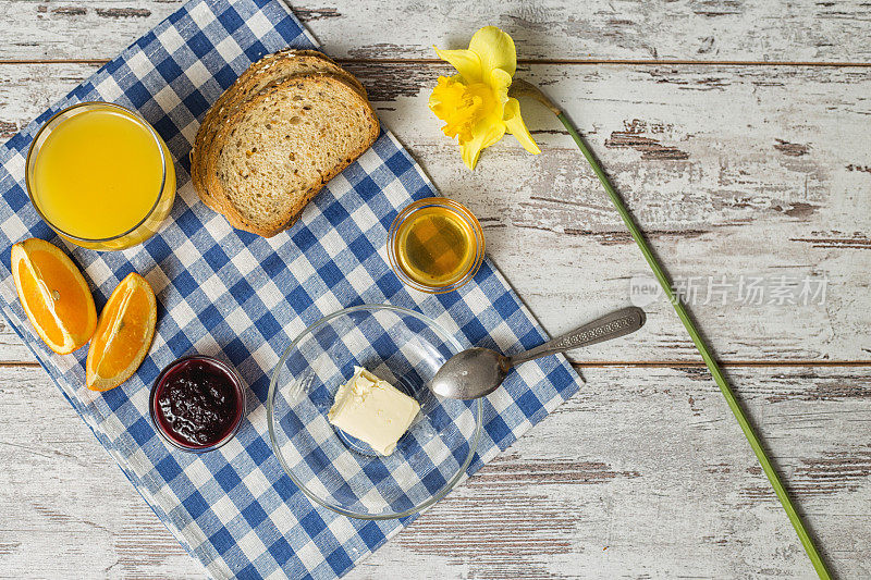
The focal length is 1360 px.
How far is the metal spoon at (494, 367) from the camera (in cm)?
85.1
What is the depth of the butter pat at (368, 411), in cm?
84.5
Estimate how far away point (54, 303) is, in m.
0.838
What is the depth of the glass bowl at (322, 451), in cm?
86.5
